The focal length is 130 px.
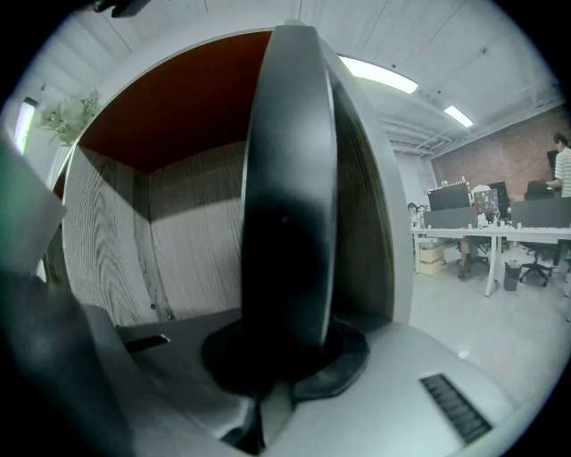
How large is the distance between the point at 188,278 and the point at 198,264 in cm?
2.9

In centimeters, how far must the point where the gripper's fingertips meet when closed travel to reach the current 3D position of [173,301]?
18.9

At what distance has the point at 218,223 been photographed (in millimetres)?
168

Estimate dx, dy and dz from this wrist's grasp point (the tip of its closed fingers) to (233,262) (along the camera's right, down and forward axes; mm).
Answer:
(-65, -8, 63)

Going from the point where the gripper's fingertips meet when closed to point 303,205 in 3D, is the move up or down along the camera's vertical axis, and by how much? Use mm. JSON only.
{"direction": "up", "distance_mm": 61}

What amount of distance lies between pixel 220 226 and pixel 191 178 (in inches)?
3.35

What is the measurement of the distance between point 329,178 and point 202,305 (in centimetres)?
22.4

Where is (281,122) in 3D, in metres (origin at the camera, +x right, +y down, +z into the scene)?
(-0.003, -0.046, 0.049)

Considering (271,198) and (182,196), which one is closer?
(271,198)

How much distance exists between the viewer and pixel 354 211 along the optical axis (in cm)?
6.4

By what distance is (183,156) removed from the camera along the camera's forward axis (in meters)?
0.157

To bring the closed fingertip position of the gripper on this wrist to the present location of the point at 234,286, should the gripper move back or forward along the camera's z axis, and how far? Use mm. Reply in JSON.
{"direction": "forward", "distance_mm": 63}

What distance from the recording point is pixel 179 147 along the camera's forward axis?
0.137 metres

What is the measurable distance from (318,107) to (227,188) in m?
0.153

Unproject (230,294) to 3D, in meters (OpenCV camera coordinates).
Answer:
(-0.079, 0.090, 0.168)

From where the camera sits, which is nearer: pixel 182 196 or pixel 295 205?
pixel 295 205

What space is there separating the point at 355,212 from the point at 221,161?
186mm

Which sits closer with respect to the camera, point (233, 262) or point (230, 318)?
point (230, 318)

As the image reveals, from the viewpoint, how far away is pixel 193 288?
0.533ft

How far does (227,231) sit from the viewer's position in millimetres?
169

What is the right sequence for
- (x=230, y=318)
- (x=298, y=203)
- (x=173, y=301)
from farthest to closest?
(x=173, y=301) > (x=230, y=318) > (x=298, y=203)

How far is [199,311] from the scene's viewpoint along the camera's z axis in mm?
163

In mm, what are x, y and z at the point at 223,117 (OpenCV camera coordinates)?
(-71, -123, 116)

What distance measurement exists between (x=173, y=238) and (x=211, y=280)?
82 millimetres

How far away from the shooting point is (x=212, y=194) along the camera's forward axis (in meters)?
0.167

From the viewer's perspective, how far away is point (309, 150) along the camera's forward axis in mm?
49

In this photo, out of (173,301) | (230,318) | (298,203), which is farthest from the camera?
(173,301)
